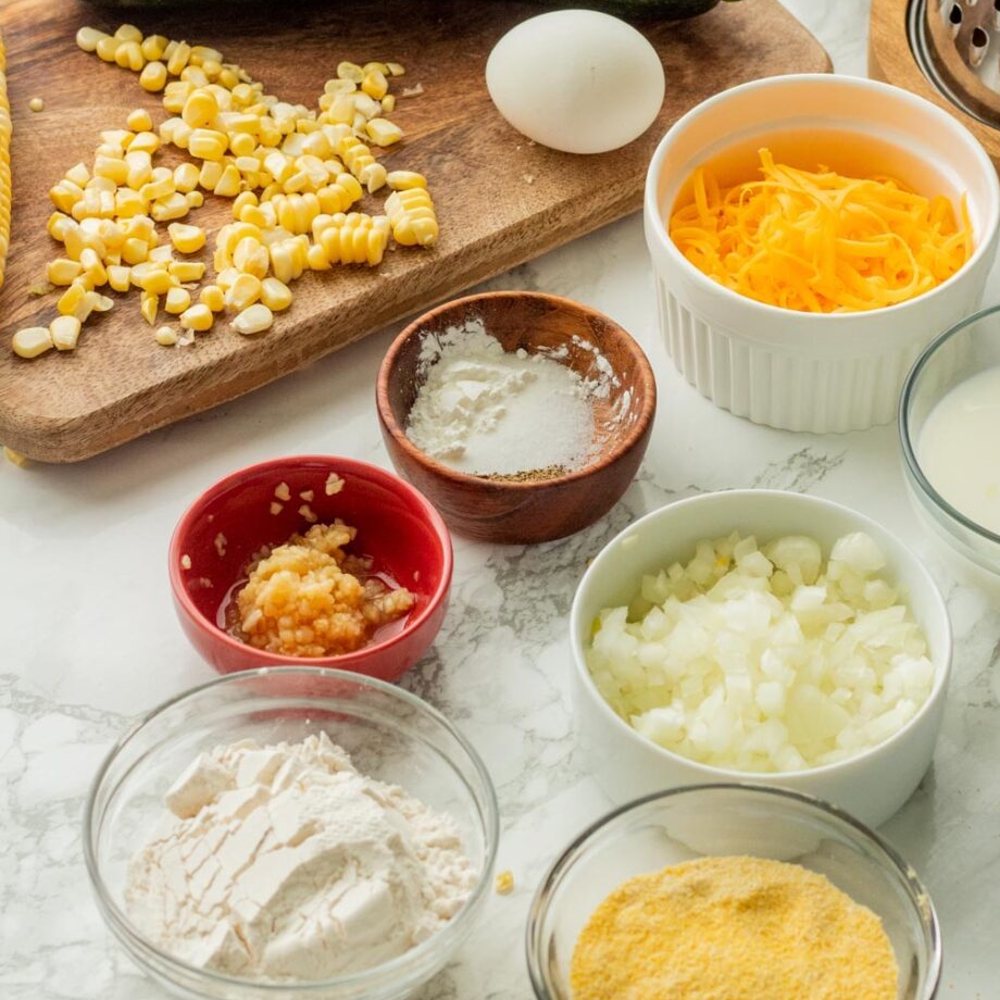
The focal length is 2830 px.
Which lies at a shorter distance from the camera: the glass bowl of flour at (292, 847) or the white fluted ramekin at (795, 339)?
The glass bowl of flour sits closer.
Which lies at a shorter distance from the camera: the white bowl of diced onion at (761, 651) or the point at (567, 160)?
The white bowl of diced onion at (761, 651) sits closer.
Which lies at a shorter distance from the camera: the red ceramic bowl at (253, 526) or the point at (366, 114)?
The red ceramic bowl at (253, 526) sits closer.
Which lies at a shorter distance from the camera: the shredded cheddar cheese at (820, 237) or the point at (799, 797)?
The point at (799, 797) sits closer.
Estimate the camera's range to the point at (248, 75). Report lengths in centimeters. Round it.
Somewhere near 97 cm.
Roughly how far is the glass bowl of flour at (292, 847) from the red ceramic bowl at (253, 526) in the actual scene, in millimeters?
128 mm
